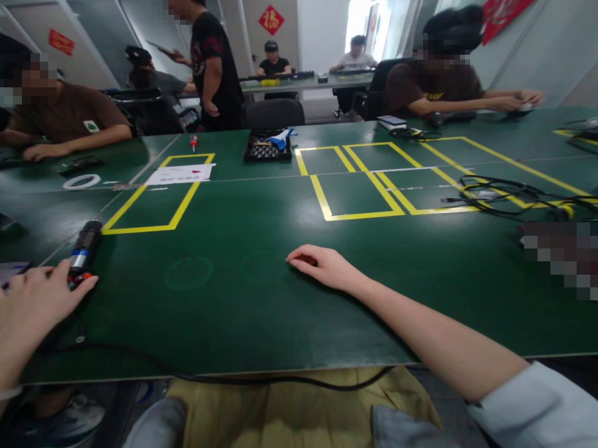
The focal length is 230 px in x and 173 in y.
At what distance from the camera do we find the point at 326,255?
0.369m

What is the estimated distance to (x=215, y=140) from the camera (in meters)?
1.076

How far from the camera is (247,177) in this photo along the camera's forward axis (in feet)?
2.433

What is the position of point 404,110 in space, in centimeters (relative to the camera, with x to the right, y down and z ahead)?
(59.1, -86.1, 126.2)

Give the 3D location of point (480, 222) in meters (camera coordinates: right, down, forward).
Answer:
(0.409, -0.006, 0.534)

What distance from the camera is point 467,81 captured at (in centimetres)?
122.1

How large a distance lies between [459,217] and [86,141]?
1.552 metres

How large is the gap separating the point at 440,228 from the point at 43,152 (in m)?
1.580

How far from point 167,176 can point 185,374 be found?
2.450 ft

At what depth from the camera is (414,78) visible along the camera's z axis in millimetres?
1172

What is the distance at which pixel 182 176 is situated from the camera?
2.499 ft

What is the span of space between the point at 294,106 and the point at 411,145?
1.071 m

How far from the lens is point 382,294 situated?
318 mm

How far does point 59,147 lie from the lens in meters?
0.974

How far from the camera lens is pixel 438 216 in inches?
21.48

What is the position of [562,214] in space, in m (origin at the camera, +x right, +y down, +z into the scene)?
(0.573, -0.029, 0.524)
